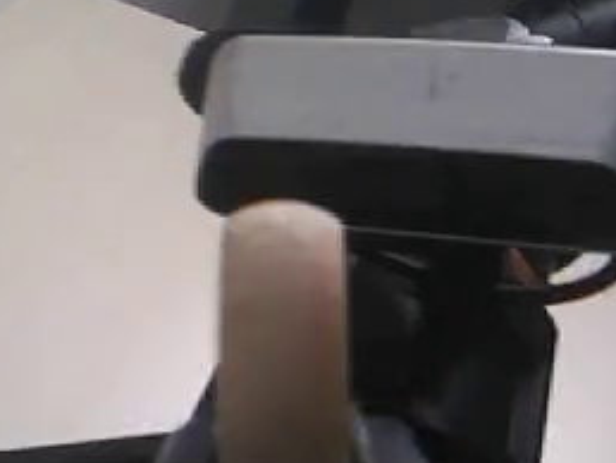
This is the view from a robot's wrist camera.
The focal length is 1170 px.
The pale wooden handle at pixel x=282, y=371 sits 8.9 centimeters from the camera.
In this image, the depth of the spot at pixel x=91, y=75 is roughly 81.5 centimeters.
The distance from the camera to the spot at pixel x=113, y=72 is 82.8 centimeters.
From where the picture was taken, the spot at pixel x=237, y=411 is about 9.0 centimeters away.
